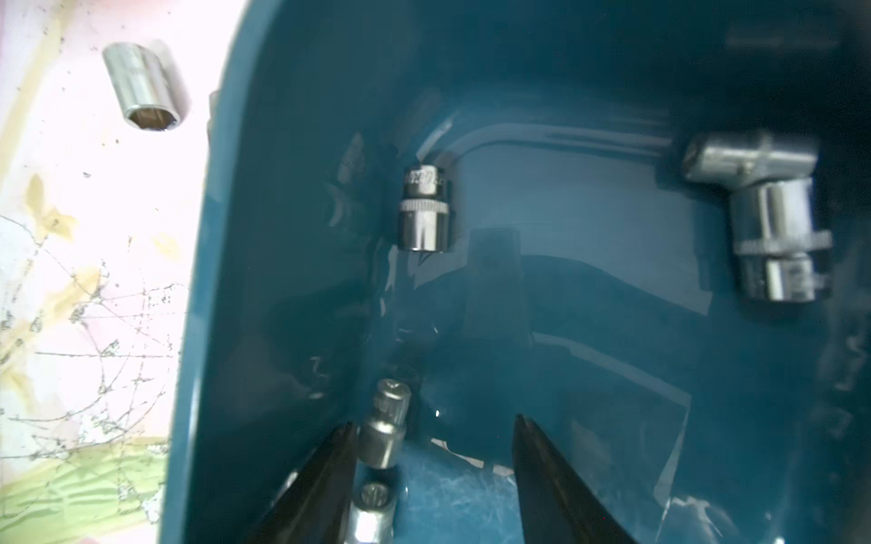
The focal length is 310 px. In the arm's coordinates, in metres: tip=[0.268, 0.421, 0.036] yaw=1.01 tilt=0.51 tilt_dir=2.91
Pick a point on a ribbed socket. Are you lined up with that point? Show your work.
Ribbed socket: at (424, 210)
Where the gripper would land: (441, 414)
Offset right in the image: about -0.003 m
Offset up in the image: about 0.068 m
Image right, in the arm's axes = (cos(yaw), sin(yaw)) = (cos(1.01), sin(1.01)) = (0.532, 0.847)
Image up, in the arm's axes = (-sin(yaw), cos(yaw)) = (-0.847, 0.532)
Move = offset right * image right + offset up * image up = -0.003 * (0.532, 0.847) + 0.068 * (-0.847, 0.532) = (-0.059, 0.034) m
Goal = tip + move = (0.268, 0.421) + (-0.059, 0.034) = (0.209, 0.455) m
Length of the move = sqrt((-0.059)^2 + 0.034^2) = 0.068 m
Lined up (within 0.02 m)? 0.068 >= 0.02, so no
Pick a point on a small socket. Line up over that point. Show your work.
Small socket: at (386, 431)
Where the gripper would land: (441, 414)
Offset right in the image: about -0.017 m
Offset up in the image: about -0.001 m
Image right, in the arm's axes = (cos(yaw), sin(yaw)) = (cos(1.01), sin(1.01)) = (0.532, 0.847)
Image up, in the arm's axes = (-sin(yaw), cos(yaw)) = (-0.847, 0.532)
Move = offset right * image right + offset up * image up = -0.017 * (0.532, 0.847) + (-0.001) * (-0.847, 0.532) = (-0.008, -0.015) m
Goal = tip + move = (0.268, 0.421) + (-0.008, -0.015) = (0.260, 0.406) m
Length of the move = sqrt((-0.008)^2 + (-0.015)^2) = 0.017 m
Lined up before moving (within 0.02 m)? 0.017 < 0.02, so yes
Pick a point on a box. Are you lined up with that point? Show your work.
Box: at (283, 236)
Where the gripper would land: (441, 414)
Offset right in the image: about -0.030 m
Offset up in the image: about 0.057 m
Image right, in the arm's axes = (cos(yaw), sin(yaw)) = (cos(1.01), sin(1.01)) = (0.532, 0.847)
Image up, in the arm's axes = (-sin(yaw), cos(yaw)) = (-0.847, 0.532)
Move = offset right * image right + offset up * image up = -0.030 * (0.532, 0.847) + 0.057 * (-0.847, 0.532) = (-0.064, 0.005) m
Goal = tip + move = (0.268, 0.421) + (-0.064, 0.005) = (0.204, 0.426) m
Length of the move = sqrt((-0.064)^2 + 0.005^2) = 0.064 m
Lined up (within 0.02 m)? 0.064 >= 0.02, so no
